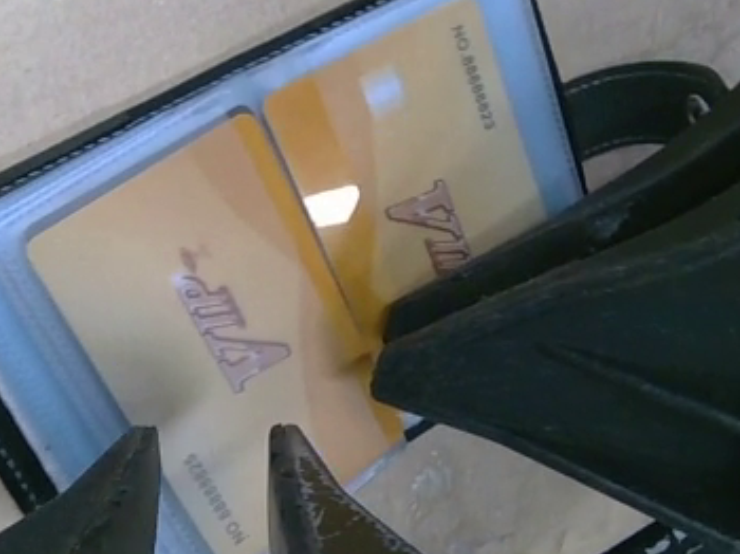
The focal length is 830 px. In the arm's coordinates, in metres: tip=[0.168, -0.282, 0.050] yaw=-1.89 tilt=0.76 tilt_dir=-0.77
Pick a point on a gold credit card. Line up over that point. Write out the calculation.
Gold credit card: at (189, 278)
Where the gripper would land: (168, 403)
Error right in the image ≈ 0.005 m
Error up in the image ≈ 0.027 m
Image right, in the arm's axes = (cos(yaw), sin(yaw)) = (cos(-1.89), sin(-1.89)) = (-0.314, -0.949)
Image up, in the arm's axes = (-sin(yaw), cos(yaw)) = (0.949, -0.314)
Move = error right · image right + error up · image up = 0.005 · (-0.314, -0.949) + 0.027 · (0.949, -0.314) = (0.024, -0.013) m
Goal = tip + move = (0.168, -0.282) + (0.024, -0.013) = (0.192, -0.295) m
Distance to move = √(0.024² + (-0.013)²) = 0.027 m
Lined up before the move (within 0.02 m)? 0.027 ≥ 0.02, so no
